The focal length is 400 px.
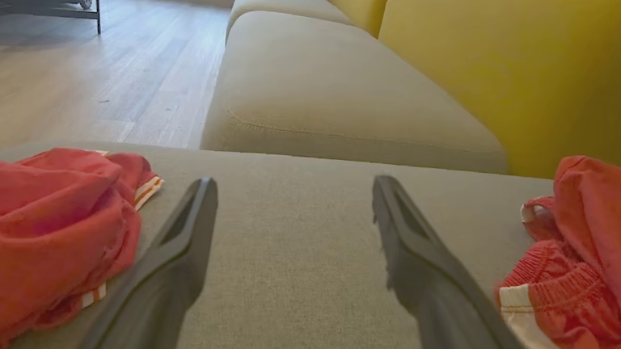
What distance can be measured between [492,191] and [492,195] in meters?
0.01

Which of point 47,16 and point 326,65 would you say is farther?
point 47,16

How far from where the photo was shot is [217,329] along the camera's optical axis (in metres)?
0.25

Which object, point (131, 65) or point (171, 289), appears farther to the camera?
point (131, 65)

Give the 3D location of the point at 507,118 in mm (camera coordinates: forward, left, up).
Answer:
(825, -406, 117)

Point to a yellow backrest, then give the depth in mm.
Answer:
[551, 56], 734 mm

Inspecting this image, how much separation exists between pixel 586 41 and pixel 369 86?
384 mm

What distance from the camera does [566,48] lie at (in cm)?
70.2

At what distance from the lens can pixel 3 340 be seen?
7.60 inches

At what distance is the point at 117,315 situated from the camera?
0.07 m

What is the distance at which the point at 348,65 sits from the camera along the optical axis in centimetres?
96.9

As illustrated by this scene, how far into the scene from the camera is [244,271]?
0.29m

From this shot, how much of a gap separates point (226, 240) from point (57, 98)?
135.6 cm

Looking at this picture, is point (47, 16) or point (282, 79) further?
point (47, 16)

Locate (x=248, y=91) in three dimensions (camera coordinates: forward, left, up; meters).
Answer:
(0.722, 0.114, 0.154)

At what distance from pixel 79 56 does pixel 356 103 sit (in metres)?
1.57

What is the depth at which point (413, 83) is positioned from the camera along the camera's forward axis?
95.8 cm

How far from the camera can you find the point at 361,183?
0.44m
